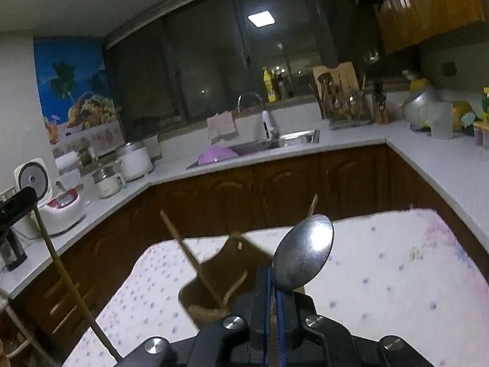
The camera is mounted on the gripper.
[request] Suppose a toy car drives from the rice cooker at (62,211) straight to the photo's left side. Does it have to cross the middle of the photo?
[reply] No.
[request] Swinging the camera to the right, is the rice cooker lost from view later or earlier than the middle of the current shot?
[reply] Earlier.
